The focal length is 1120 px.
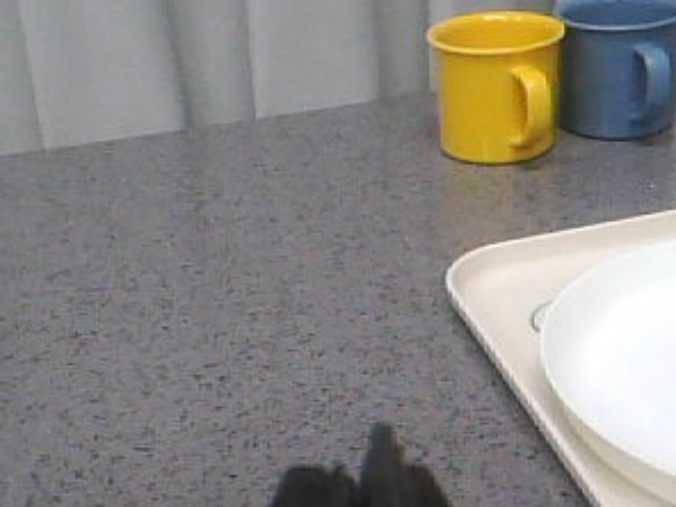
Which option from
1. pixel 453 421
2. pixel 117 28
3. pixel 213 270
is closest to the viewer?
pixel 453 421

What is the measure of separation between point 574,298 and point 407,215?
150 mm

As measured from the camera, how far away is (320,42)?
729 millimetres

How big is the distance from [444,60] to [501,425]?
27.7 cm

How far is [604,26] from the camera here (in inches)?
26.59

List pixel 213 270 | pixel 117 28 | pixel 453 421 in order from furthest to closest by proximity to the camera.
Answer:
pixel 117 28 > pixel 213 270 > pixel 453 421

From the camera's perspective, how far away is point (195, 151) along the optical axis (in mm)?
694

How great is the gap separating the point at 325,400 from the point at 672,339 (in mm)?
141

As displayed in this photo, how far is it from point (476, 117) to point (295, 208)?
115 millimetres

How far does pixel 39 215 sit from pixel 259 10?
196 millimetres

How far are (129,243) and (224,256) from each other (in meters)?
0.056

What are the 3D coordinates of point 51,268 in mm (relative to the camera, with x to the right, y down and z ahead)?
(-142, 8, 558)

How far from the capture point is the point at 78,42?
68.7 cm

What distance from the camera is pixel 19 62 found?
2.279 feet

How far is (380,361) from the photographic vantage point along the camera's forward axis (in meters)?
0.451

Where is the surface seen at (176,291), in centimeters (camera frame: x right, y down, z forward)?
(-7.5, 1.8, 52.4)

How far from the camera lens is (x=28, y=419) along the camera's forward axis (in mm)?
435

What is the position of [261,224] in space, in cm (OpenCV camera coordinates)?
(-4.0, -1.5, 58.4)

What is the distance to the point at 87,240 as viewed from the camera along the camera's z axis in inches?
22.95

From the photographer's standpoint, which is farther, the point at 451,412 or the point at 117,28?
the point at 117,28

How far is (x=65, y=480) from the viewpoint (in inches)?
15.62

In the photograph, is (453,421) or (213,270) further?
(213,270)
